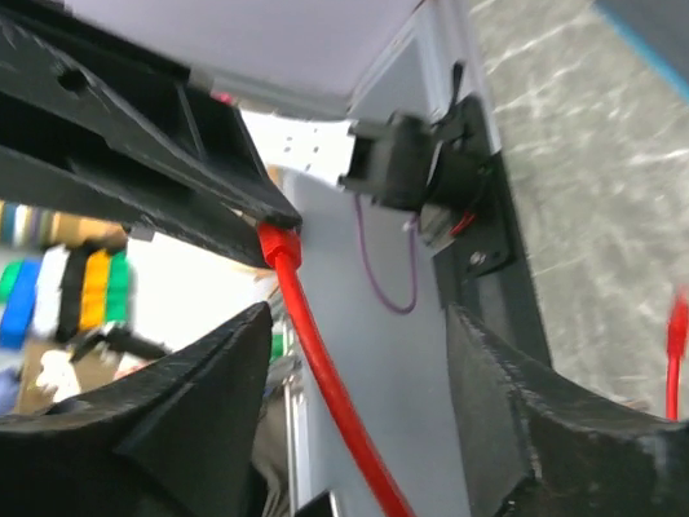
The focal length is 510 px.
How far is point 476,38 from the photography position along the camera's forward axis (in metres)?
0.567

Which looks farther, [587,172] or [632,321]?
[587,172]

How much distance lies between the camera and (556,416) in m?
0.067

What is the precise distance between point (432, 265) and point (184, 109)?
1.421ft

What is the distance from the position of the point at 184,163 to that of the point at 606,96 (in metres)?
0.379

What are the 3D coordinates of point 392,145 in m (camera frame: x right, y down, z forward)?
(0.042, -0.099, 0.443)

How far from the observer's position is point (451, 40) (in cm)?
60.5

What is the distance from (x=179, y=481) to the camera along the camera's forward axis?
0.272ft

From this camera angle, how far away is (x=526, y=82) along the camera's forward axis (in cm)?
49.1

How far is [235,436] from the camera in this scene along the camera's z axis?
11.3cm

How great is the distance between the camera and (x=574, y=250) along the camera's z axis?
1.385 ft

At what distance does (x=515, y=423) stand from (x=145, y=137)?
14.1 centimetres

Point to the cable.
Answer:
(327, 369)

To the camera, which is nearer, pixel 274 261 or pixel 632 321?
pixel 274 261

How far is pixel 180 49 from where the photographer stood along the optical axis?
74.2 centimetres

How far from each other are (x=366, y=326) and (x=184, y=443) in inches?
24.76

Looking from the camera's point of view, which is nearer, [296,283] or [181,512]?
[181,512]

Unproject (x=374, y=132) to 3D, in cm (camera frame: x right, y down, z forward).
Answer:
(2.7, -11.2, 45.0)
